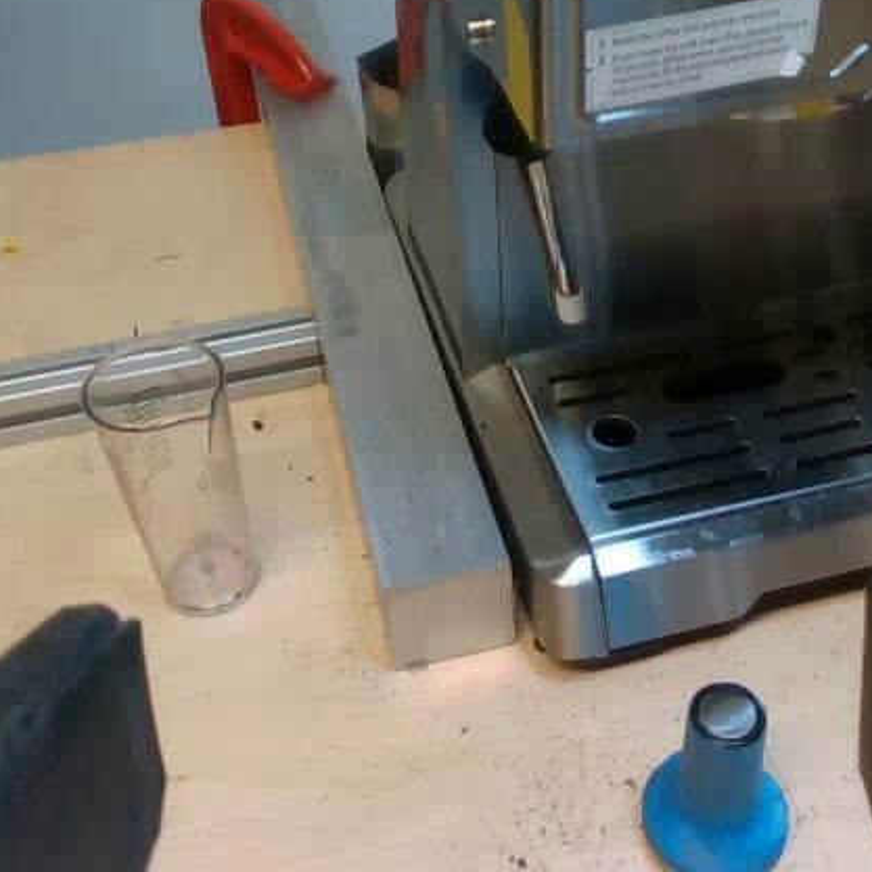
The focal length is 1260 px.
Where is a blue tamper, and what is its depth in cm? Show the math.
Location: (718, 789)
Opposite edges: (649, 776), (776, 776)
Size in the image = 776 − 649 = 127 px
Real size ≈ 4.4 cm
Distance from the camera = focal length × real size ÷ size in the image = 1260 × 4.4 ÷ 127 = 43.7 cm
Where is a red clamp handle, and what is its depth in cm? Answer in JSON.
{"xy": [258, 40], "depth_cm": 75.8}
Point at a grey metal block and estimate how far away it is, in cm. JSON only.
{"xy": [379, 392], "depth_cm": 55.3}
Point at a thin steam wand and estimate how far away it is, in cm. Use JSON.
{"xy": [546, 235], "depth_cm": 51.6}
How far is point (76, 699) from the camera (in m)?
0.10
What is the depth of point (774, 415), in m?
0.52
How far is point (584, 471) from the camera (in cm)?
50.3
